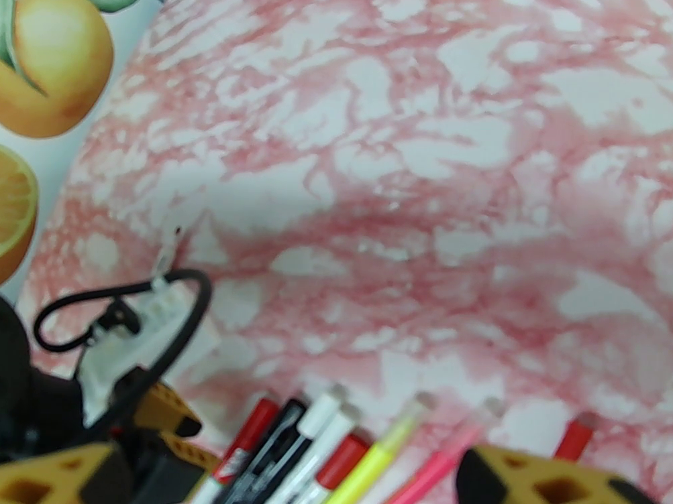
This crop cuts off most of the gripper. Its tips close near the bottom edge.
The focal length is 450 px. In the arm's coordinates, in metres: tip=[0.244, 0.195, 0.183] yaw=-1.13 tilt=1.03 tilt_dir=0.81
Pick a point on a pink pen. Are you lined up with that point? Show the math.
Pink pen: pixel (467, 433)
Spot straight below the gripper: (459, 458)
Offset right in the picture ≈ 0.008 m
Offset up in the picture ≈ 0.014 m
Picture right, in the arm's axes = (cos(yaw), sin(yaw)) = (cos(-1.13), sin(-1.13)) = (0.427, -0.904)
Picture up, in the arm's axes = (-sin(yaw), cos(yaw)) = (0.904, 0.427)
Move = offset right × picture right + offset up × picture up = 0.008 × (0.427, -0.904) + 0.014 × (0.904, 0.427) = (0.016, -0.001) m
New position = tip + move = (0.244, 0.195) + (0.016, -0.001) = (0.260, 0.194) m
Length of the move = √(0.016² + (-0.001)²) = 0.016 m
Lined up (within 0.02 m)? 0.016 < 0.02, so yes
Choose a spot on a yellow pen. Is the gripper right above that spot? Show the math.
Yellow pen: pixel (386, 448)
Spot straight below the gripper: (459, 458)
Offset right in the picture ≈ -0.042 m
Offset up in the picture ≈ 0.012 m
Picture right, in the arm's axes = (cos(yaw), sin(yaw)) = (cos(-1.13), sin(-1.13)) = (0.427, -0.904)
Picture up, in the arm's axes = (-sin(yaw), cos(yaw)) = (0.904, 0.427)
Move = offset right × picture right + offset up × picture up = -0.042 × (0.427, -0.904) + 0.012 × (0.904, 0.427) = (-0.007, 0.043) m
New position = tip + move = (0.244, 0.195) + (-0.007, 0.043) = (0.237, 0.238) m
Length of the move = √((-0.007)² + 0.043²) = 0.044 m
Lined up (within 0.02 m)? 0.044 ≥ 0.02, so no
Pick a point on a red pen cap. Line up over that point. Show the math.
Red pen cap: pixel (353, 448)
Spot straight below the gripper: (459, 458)
Offset right in the picture ≈ -0.063 m
Offset up in the picture ≈ 0.013 m
Picture right, in the arm's axes = (cos(yaw), sin(yaw)) = (cos(-1.13), sin(-1.13)) = (0.427, -0.904)
Picture up, in the arm's axes = (-sin(yaw), cos(yaw)) = (0.904, 0.427)
Move = offset right × picture right + offset up × picture up = -0.063 × (0.427, -0.904) + 0.013 × (0.904, 0.427) = (-0.015, 0.063) m
New position = tip + move = (0.244, 0.195) + (-0.015, 0.063) = (0.229, 0.258) m
Length of the move = √((-0.015)² + 0.063²) = 0.065 m
Already lined up (within 0.02 m)? 0.065 ≥ 0.02, so no
